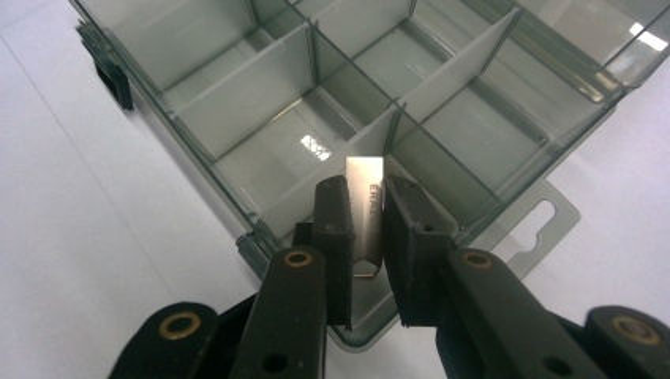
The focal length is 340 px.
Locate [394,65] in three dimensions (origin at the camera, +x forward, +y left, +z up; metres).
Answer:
(0.171, -0.030, 0.061)

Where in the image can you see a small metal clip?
(364,193)

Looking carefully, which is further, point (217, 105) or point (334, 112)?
point (334, 112)

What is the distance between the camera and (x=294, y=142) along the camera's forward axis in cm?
15.9

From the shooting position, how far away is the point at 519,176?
0.152m

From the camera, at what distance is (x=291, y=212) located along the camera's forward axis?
12.5cm

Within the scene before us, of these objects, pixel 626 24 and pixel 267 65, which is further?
pixel 626 24

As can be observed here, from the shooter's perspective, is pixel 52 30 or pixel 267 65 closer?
pixel 267 65

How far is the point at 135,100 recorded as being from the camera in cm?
16.9

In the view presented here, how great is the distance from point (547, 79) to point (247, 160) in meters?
0.149

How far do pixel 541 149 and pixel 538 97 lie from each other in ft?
0.089

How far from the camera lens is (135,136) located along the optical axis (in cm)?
16.3

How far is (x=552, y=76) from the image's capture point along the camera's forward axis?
16.6 cm

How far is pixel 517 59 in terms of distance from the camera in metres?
0.170

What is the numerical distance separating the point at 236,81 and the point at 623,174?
0.170m

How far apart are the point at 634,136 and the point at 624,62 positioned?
0.136ft

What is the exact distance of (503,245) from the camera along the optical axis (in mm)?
144

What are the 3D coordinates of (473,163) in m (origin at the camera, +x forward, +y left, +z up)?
(0.154, -0.062, 0.012)
